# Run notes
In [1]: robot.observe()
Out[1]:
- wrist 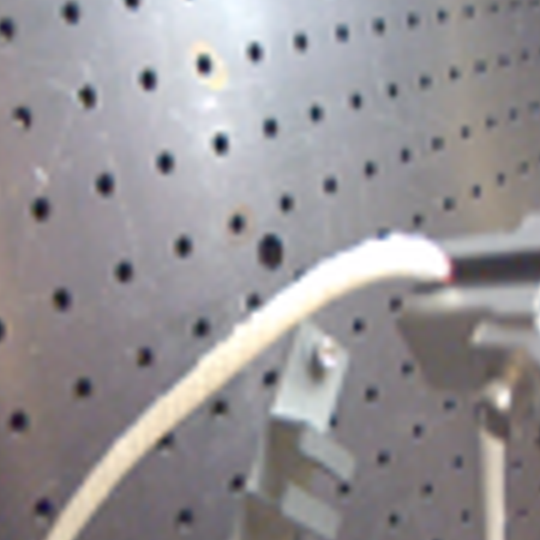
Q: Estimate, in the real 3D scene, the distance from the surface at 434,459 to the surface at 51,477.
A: roughly 19.6 cm
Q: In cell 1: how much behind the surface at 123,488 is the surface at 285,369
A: roughly 3.8 cm
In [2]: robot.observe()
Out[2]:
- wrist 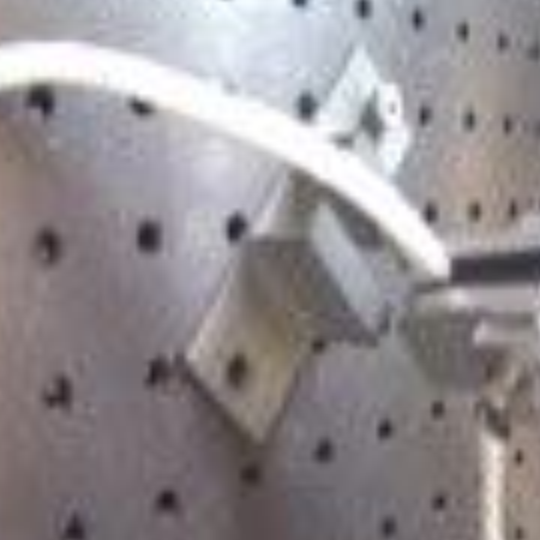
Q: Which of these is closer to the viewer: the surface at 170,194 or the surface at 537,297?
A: the surface at 537,297
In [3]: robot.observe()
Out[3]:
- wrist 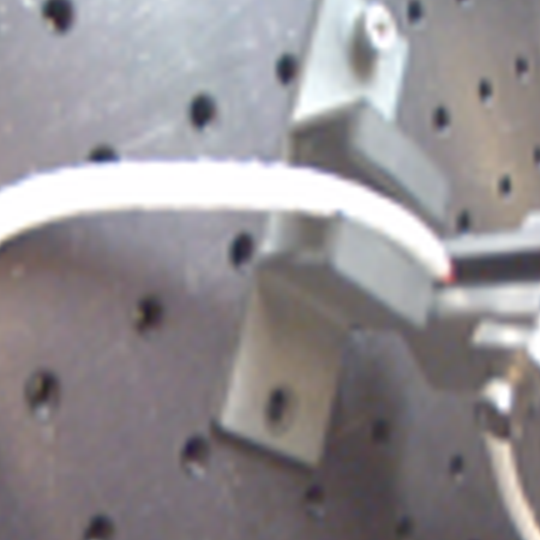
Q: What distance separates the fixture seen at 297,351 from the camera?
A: roughly 14.8 cm
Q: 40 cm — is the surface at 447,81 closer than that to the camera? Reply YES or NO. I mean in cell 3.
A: YES
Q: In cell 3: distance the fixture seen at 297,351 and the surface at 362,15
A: roughly 6.7 cm
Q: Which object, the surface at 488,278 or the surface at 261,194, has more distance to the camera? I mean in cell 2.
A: the surface at 261,194
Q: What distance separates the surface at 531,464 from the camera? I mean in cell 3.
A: roughly 21.2 cm
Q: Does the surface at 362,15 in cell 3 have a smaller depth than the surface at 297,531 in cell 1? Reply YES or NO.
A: YES
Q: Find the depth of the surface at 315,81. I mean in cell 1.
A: roughly 28.1 cm
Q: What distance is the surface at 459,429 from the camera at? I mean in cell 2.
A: roughly 21.8 cm
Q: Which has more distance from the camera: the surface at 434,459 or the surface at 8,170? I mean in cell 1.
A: the surface at 434,459
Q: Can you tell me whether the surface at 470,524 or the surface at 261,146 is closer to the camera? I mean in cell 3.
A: the surface at 261,146
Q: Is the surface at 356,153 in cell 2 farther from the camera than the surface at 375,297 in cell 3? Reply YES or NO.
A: YES
